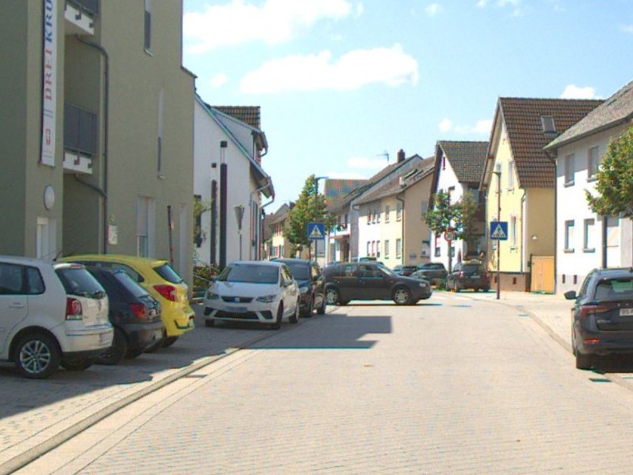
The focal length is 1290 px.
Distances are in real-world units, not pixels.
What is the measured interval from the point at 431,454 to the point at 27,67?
17.4m

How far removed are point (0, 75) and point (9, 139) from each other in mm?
1198

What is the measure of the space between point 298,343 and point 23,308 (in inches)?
344

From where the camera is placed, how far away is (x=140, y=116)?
3323 cm

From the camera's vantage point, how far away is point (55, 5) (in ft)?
87.3

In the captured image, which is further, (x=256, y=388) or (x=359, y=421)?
(x=256, y=388)

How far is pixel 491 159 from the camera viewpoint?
235ft

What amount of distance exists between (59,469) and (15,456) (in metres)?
0.69

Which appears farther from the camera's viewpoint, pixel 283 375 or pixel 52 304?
pixel 283 375

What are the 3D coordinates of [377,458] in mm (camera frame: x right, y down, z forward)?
(456, 1582, 9614)

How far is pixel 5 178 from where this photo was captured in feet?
83.1

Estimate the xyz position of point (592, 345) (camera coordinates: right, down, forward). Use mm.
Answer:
(4061, 1515, 18664)

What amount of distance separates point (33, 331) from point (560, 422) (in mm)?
7392

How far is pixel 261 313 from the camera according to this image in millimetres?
28587

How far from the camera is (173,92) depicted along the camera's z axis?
36654 millimetres

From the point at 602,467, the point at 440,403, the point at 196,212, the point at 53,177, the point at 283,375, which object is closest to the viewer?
the point at 602,467

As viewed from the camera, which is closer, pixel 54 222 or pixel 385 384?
pixel 385 384

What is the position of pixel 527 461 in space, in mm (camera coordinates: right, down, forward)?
(1590, 1610, 9576)

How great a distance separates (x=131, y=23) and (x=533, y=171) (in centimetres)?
3692

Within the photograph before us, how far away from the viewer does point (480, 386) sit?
15809mm

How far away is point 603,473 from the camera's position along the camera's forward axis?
357 inches

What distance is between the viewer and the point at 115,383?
16180mm

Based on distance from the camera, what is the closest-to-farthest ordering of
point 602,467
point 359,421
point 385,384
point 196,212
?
point 602,467, point 359,421, point 385,384, point 196,212
